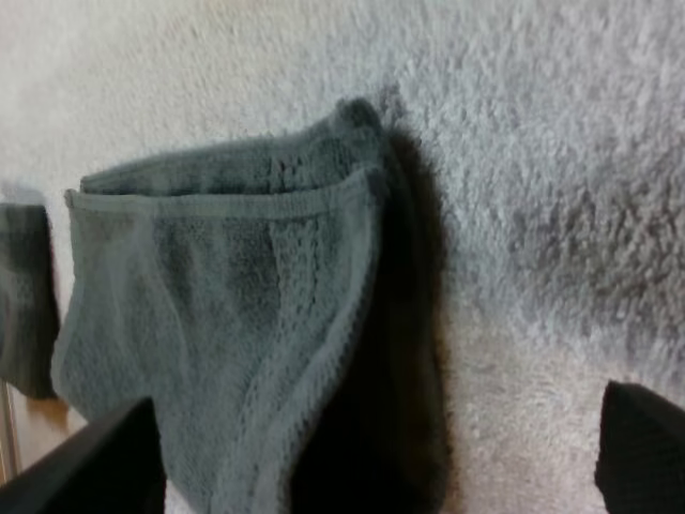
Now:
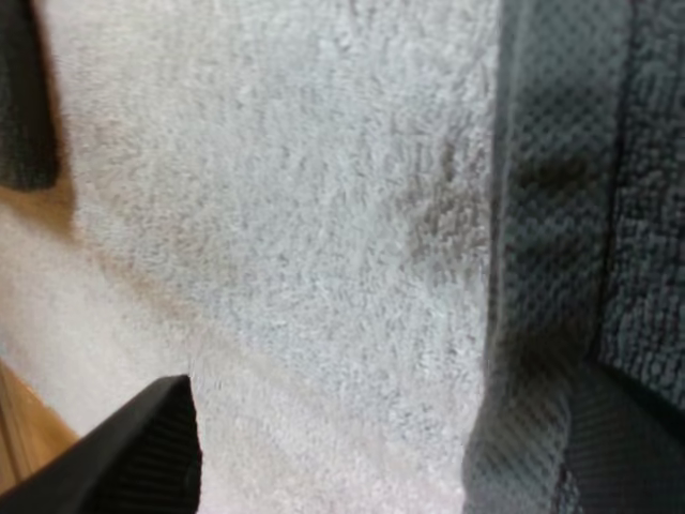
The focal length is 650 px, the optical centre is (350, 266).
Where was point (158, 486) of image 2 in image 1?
on the gripper
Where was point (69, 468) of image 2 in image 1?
on the gripper
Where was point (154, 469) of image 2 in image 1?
on the gripper
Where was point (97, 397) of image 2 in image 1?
out of view
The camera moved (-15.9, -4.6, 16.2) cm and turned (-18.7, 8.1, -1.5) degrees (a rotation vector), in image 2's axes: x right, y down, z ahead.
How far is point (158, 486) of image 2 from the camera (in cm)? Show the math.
Same point in image 1: it moves with the camera, so can't triangulate
Depth by eye ≈ 9.0 cm
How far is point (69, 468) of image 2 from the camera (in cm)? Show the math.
Same point in image 1: it moves with the camera, so can't triangulate
Depth by eye ≈ 7.6 cm
